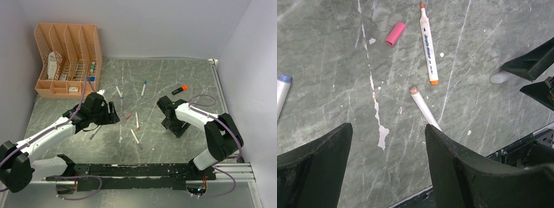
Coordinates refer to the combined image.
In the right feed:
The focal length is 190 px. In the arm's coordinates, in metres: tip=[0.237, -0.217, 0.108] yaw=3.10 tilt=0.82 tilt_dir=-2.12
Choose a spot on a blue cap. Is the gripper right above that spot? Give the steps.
Blue cap: at (284, 79)
Spot straight below the gripper: (354, 104)
Gap right in the picture ~ -0.074 m
Gap up in the picture ~ 0.034 m
Picture right, in the arm's axes = (cos(yaw), sin(yaw)) = (cos(3.10), sin(3.10)) = (-0.999, 0.042)
Picture up, in the arm's axes = (-sin(yaw), cos(yaw)) = (-0.042, -0.999)
Move = gap right * picture right + gap up * picture up = -0.074 * (-0.999, 0.042) + 0.034 * (-0.042, -0.999) = (0.072, -0.037) m
Goal = tip + move = (0.237, -0.217) + (0.072, -0.037) = (0.309, -0.254) m
Distance to move = sqrt(0.072**2 + (-0.037)**2) = 0.081 m
Lined up (within 0.02 m)? 0.081 >= 0.02, so no
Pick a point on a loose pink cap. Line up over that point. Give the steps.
Loose pink cap: at (395, 34)
Spot straight below the gripper: (354, 104)
Gap right in the picture ~ 0.051 m
Gap up in the picture ~ 0.087 m
Picture right, in the arm's axes = (cos(yaw), sin(yaw)) = (cos(3.10), sin(3.10)) = (-0.999, 0.042)
Picture up, in the arm's axes = (-sin(yaw), cos(yaw)) = (-0.042, -0.999)
Move = gap right * picture right + gap up * picture up = 0.051 * (-0.999, 0.042) + 0.087 * (-0.042, -0.999) = (-0.055, -0.085) m
Goal = tip + move = (0.237, -0.217) + (-0.055, -0.085) = (0.182, -0.302) m
Distance to move = sqrt((-0.055)**2 + (-0.085)**2) = 0.101 m
Lined up already (within 0.02 m)? 0.101 >= 0.02, so no
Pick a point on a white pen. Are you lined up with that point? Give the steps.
White pen: at (423, 106)
Spot straight below the gripper: (354, 104)
Gap right in the picture ~ 0.101 m
Gap up in the picture ~ -0.010 m
Picture right, in the arm's axes = (cos(yaw), sin(yaw)) = (cos(3.10), sin(3.10)) = (-0.999, 0.042)
Picture up, in the arm's axes = (-sin(yaw), cos(yaw)) = (-0.042, -0.999)
Move = gap right * picture right + gap up * picture up = 0.101 * (-0.999, 0.042) + (-0.010) * (-0.042, -0.999) = (-0.100, 0.014) m
Goal = tip + move = (0.237, -0.217) + (-0.100, 0.014) = (0.137, -0.203) m
Distance to move = sqrt((-0.100)**2 + 0.014**2) = 0.101 m
Lined up (within 0.02 m)? 0.101 >= 0.02, so no
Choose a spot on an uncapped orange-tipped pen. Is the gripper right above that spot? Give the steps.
Uncapped orange-tipped pen: at (428, 43)
Spot straight below the gripper: (354, 104)
Gap right in the picture ~ 0.103 m
Gap up in the picture ~ 0.079 m
Picture right, in the arm's axes = (cos(yaw), sin(yaw)) = (cos(3.10), sin(3.10)) = (-0.999, 0.042)
Picture up, in the arm's axes = (-sin(yaw), cos(yaw)) = (-0.042, -0.999)
Move = gap right * picture right + gap up * picture up = 0.103 * (-0.999, 0.042) + 0.079 * (-0.042, -0.999) = (-0.106, -0.075) m
Goal = tip + move = (0.237, -0.217) + (-0.106, -0.075) = (0.131, -0.292) m
Distance to move = sqrt((-0.106)**2 + (-0.075)**2) = 0.130 m
Lined up (within 0.02 m)? 0.130 >= 0.02, so no
